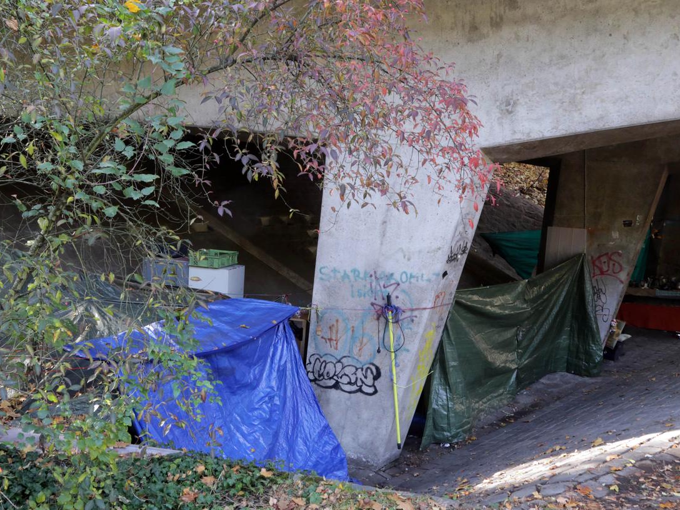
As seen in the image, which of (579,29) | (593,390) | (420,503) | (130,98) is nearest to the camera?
(130,98)

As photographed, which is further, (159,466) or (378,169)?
(378,169)

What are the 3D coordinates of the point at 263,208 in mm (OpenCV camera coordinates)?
(-1685, -1023, 13847)

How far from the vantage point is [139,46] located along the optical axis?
3.68 meters

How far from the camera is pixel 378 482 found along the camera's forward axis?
648 centimetres

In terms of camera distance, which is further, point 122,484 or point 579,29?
point 579,29

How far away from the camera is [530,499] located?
15.4ft

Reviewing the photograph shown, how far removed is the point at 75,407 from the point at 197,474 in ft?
3.64

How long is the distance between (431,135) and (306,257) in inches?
336

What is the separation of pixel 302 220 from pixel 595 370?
6547 millimetres

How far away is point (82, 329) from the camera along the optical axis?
5.45 meters

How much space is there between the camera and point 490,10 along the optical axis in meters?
6.22

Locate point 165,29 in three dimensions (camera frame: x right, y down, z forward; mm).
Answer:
(-978, -1269, 3530)

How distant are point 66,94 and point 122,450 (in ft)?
9.25

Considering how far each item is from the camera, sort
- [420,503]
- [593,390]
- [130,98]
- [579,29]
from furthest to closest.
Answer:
[593,390] → [579,29] → [420,503] → [130,98]

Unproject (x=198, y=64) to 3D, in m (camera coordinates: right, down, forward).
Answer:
(-0.94, -1.27, 4.18)

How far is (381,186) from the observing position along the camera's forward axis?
465cm

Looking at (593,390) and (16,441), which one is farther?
(593,390)

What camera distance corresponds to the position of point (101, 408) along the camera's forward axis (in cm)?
342

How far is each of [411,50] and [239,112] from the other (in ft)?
5.48

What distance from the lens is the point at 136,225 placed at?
423 cm

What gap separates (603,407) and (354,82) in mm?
5887

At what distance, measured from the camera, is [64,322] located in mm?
3365
